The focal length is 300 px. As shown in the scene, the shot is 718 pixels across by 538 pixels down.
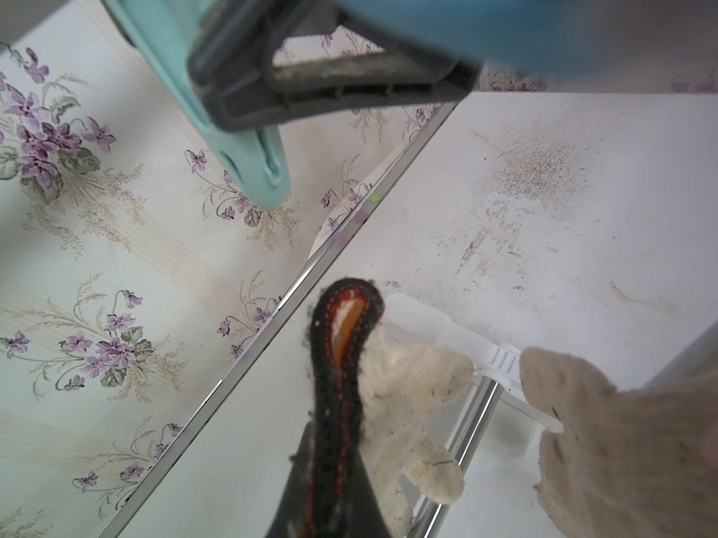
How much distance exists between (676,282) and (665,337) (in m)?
0.05

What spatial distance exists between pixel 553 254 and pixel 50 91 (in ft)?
1.54

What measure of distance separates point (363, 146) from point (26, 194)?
0.40 m

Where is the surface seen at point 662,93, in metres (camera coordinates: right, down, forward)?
(0.359, -0.197, 0.397)

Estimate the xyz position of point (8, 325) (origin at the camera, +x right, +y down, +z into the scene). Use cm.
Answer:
(-30.8, 4.7, 23.5)

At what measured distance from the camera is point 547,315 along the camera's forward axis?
0.30 m

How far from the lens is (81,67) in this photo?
223 millimetres

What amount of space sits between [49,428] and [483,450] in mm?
418

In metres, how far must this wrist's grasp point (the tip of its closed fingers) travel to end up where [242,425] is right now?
0.31

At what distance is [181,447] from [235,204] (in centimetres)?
29.5

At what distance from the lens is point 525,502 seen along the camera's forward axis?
237mm

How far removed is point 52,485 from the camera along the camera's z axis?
0.29 metres

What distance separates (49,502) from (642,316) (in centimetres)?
59.9

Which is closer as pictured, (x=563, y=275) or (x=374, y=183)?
(x=563, y=275)

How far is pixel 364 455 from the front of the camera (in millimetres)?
108

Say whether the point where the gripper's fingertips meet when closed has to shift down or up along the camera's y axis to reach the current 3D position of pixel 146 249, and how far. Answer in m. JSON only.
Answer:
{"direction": "up", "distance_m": 0.069}

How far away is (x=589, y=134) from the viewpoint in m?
0.40

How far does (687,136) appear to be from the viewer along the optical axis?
0.35 metres

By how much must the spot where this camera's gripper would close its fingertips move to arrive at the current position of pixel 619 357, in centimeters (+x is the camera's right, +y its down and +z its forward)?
(21.4, 1.6, 16.7)

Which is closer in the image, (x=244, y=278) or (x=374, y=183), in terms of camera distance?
(x=244, y=278)

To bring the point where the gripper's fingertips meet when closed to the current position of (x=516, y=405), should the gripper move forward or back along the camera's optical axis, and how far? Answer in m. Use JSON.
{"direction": "forward", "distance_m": 0.174}

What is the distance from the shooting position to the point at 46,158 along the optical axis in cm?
22.3

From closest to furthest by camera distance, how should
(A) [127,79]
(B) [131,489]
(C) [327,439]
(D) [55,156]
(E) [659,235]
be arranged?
(C) [327,439], (D) [55,156], (A) [127,79], (E) [659,235], (B) [131,489]

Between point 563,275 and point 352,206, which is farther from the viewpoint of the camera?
point 352,206

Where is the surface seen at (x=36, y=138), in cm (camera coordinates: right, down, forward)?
(-25.9, -9.8, 21.5)

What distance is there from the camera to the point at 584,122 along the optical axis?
412 millimetres

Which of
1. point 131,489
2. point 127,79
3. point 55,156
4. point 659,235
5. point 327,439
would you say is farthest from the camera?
point 131,489
